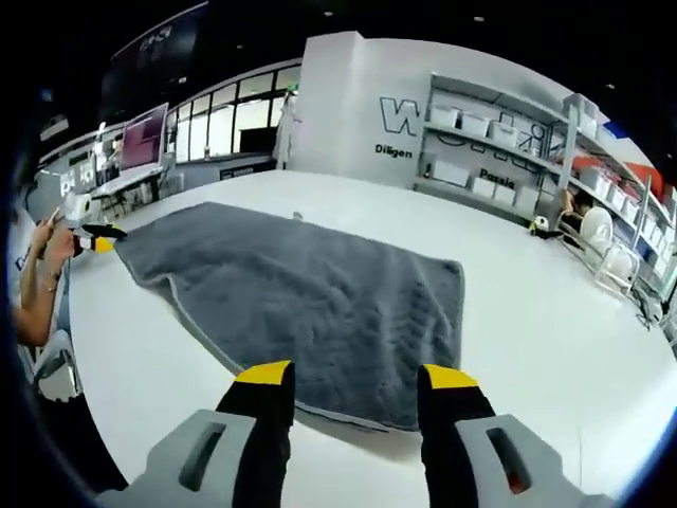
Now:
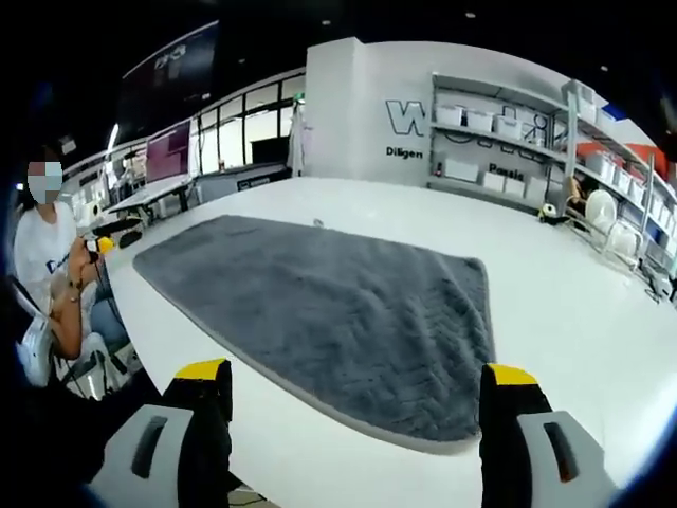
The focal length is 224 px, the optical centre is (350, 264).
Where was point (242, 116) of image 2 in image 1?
[234, 104]
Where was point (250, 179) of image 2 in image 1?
[233, 168]
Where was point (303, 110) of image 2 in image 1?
[294, 102]
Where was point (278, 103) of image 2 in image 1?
[272, 92]
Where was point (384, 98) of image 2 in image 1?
[379, 95]
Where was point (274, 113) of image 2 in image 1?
[266, 103]
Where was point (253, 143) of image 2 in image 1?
[242, 132]
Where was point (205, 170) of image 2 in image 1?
[191, 157]
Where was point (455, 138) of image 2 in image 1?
[447, 140]
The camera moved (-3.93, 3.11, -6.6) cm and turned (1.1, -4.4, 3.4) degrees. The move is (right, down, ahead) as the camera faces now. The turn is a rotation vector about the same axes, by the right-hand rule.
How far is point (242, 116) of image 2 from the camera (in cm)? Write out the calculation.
Same point in image 1: (234, 104)
Lens distortion: too large to triangulate
Estimated depth ~ 354.4 cm
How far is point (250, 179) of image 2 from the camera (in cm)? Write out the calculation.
Same point in image 1: (233, 168)
Lens distortion: too large to triangulate
Estimated depth ~ 227.6 cm
